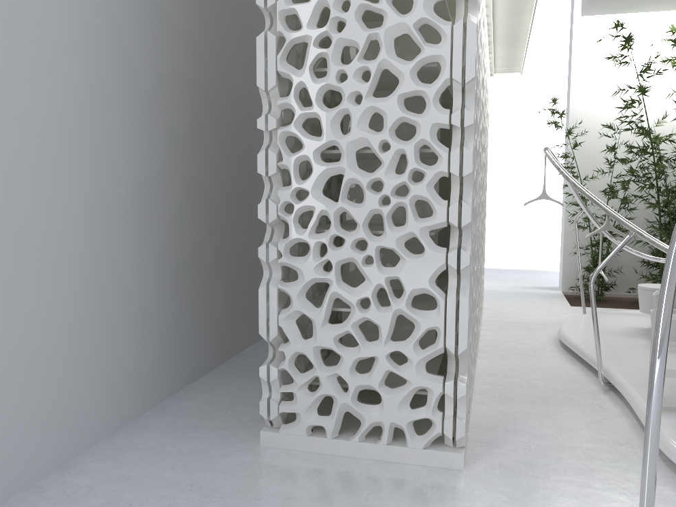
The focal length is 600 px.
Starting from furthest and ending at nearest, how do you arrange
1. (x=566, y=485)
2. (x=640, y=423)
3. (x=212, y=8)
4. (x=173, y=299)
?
(x=212, y=8)
(x=173, y=299)
(x=640, y=423)
(x=566, y=485)

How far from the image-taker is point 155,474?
3.43 m

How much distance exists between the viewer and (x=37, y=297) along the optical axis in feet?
10.8

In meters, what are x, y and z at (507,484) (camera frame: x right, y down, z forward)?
(0.93, 1.27, 3.31)

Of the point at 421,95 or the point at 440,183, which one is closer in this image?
the point at 421,95

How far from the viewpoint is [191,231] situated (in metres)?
4.92

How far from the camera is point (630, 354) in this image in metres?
5.40

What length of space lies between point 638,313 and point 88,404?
6.19m

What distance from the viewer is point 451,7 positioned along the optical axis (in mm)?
4972

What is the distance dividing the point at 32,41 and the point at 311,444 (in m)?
2.77

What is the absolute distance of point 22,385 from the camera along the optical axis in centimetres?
321

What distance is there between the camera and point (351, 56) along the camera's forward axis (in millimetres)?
4332

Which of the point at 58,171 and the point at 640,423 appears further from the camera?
the point at 640,423

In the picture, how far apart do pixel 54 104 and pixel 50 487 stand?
2.10 meters

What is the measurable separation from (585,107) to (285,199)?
728 centimetres

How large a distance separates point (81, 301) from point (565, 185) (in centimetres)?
743

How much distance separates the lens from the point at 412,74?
334 centimetres

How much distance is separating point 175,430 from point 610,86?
26.9ft

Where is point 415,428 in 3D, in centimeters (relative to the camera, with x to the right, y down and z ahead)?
(49, 111, 383)

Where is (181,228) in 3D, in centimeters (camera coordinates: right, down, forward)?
(-123, -20, 477)

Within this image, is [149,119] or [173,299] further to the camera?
[173,299]

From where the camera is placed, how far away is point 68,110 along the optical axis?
3.48 meters

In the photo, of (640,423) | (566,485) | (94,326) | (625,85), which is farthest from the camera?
(625,85)
